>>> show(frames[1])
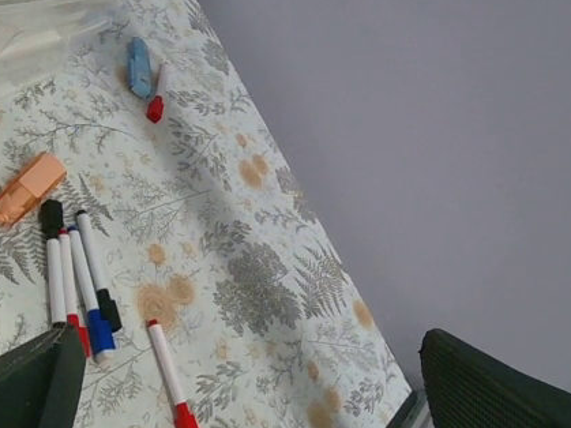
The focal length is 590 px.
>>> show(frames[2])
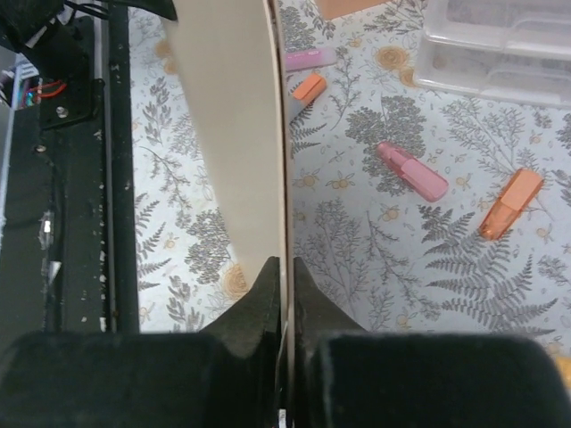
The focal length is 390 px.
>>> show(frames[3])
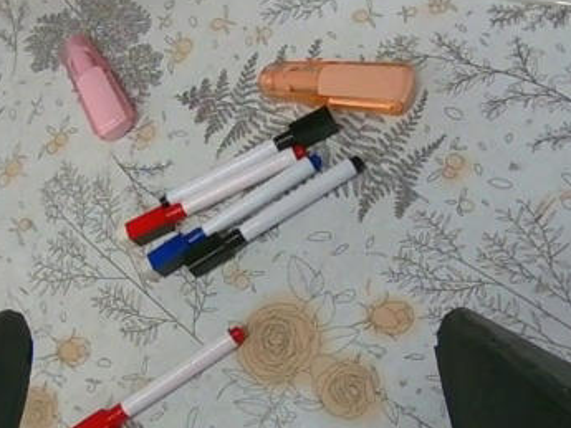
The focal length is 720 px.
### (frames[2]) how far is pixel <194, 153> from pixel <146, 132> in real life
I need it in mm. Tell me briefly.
Just about 74 millimeters.

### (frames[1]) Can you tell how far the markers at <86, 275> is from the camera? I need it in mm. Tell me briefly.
433 millimeters, roughly.

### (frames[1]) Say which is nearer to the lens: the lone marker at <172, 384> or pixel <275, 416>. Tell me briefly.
The nearer one is the lone marker at <172, 384>.

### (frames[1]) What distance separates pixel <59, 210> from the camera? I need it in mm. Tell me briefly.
I'd estimate 439 millimeters.

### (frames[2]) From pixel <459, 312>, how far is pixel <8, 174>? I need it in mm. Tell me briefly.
My estimate is 532 millimeters.

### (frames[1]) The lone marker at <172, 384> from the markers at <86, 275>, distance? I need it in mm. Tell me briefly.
They're about 108 millimeters apart.

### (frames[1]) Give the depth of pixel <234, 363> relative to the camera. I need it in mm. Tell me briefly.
Estimated at 530 millimeters.

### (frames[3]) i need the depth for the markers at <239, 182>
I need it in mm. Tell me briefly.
About 383 millimeters.

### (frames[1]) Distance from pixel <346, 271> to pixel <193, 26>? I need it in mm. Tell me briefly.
Roughly 412 millimeters.

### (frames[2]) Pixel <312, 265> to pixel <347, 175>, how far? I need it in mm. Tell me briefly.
Just about 106 millimeters.

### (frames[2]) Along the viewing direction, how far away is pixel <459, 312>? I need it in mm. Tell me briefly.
About 343 millimeters from the camera.

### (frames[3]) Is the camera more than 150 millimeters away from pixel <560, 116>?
Yes

